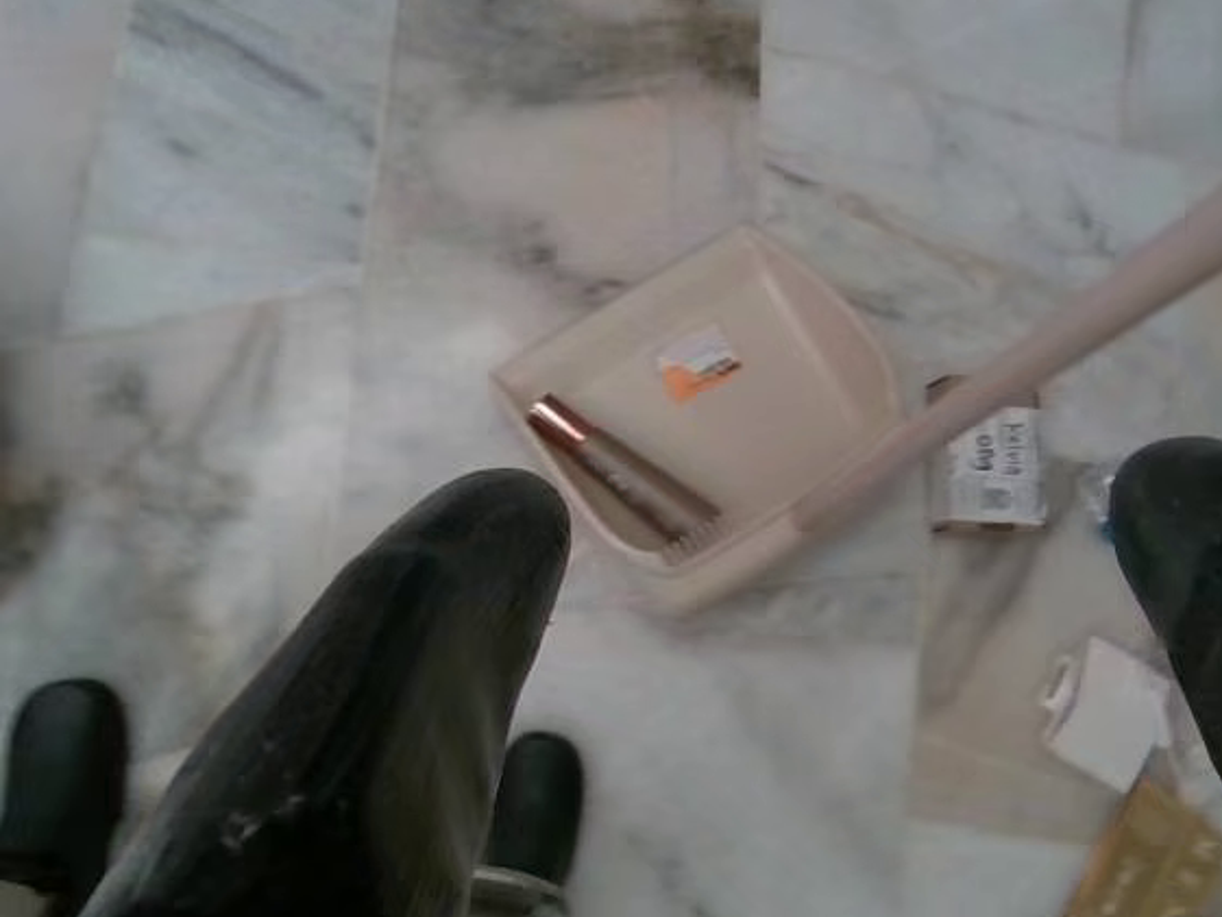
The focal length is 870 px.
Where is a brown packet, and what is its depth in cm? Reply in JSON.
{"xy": [1146, 881], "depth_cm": 73.4}
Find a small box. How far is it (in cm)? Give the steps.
Pixel: (983, 465)
Edge pixels: (935, 461), (1042, 461)
Apparent span = 1042 - 935 = 107 px
True span: about 9.2 cm
Depth = focal length * true span / apparent span = 870 * 9.2 / 107 = 74.8 cm
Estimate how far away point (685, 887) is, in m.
0.68
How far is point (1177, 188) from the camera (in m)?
0.87
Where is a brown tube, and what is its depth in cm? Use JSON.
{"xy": [621, 469], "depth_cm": 68.6}
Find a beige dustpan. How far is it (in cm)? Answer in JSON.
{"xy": [719, 408], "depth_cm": 73.7}
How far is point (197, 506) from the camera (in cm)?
66.9
